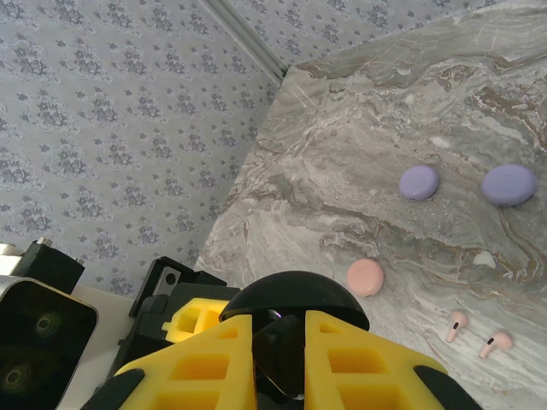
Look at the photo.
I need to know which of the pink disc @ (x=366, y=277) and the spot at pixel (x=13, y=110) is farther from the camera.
Probably the spot at pixel (x=13, y=110).
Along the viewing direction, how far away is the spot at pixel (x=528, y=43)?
The spot at pixel (x=528, y=43) sits about 44.5cm away.
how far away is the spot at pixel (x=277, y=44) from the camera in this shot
I'd say 82.8cm.
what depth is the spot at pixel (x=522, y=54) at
44.3cm.
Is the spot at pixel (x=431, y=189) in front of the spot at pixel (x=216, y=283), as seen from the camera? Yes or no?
No
